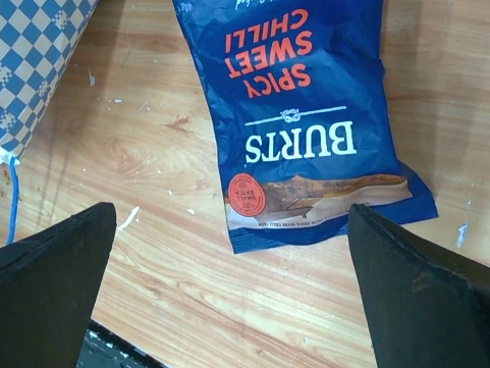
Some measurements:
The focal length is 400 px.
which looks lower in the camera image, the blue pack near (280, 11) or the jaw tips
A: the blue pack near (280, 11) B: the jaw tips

B

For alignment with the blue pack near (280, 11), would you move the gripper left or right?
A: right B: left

A

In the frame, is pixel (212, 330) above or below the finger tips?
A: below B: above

A

